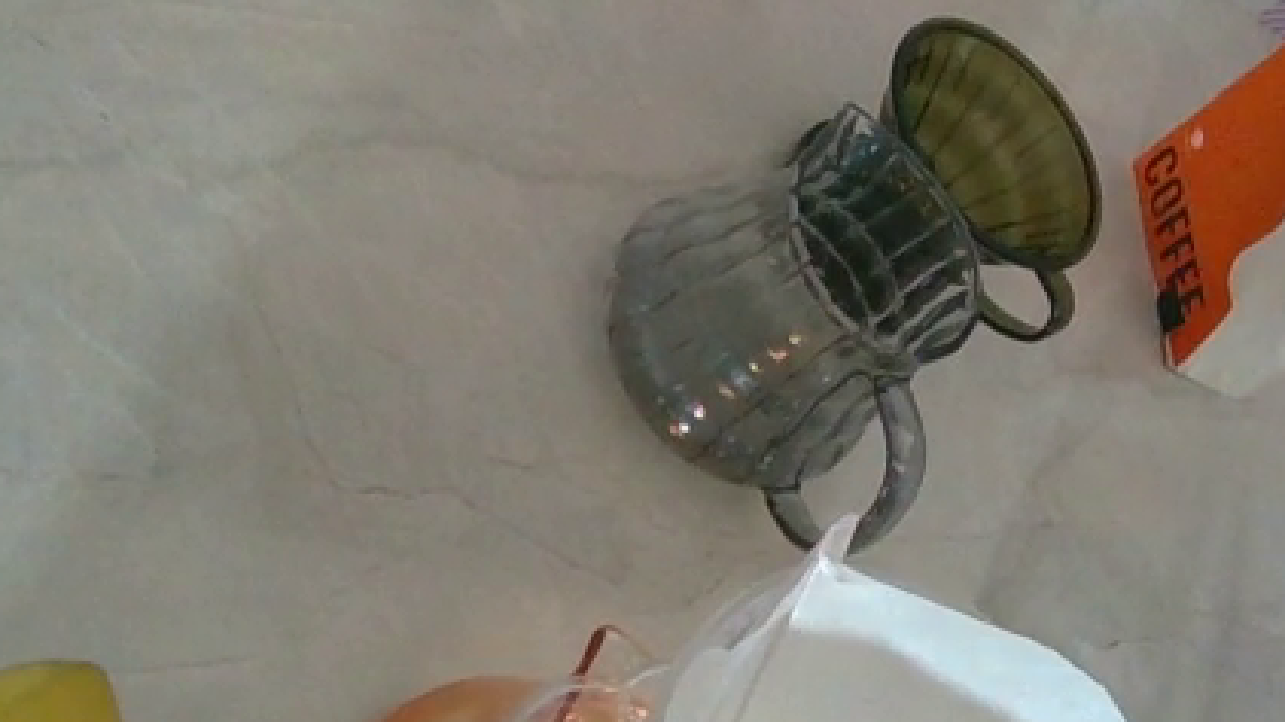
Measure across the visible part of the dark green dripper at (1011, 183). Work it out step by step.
True size ≈ 11.9 cm
Edges: (932, 22), (1072, 306)
Apparent size = √((1072 − 932)² + (306 − 22)²) = 317 px
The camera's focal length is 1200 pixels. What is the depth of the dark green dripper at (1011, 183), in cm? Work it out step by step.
Depth = focal length × true size / apparent size = 1200 × 11.9 / 317 = 45.0 cm
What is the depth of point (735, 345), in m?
0.370
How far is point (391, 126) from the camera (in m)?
0.395
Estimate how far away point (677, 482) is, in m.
0.401
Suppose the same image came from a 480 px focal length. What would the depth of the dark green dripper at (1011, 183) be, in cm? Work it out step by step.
Depth = focal length × true size / apparent size = 480 × 11.9 / 317 = 18.0 cm
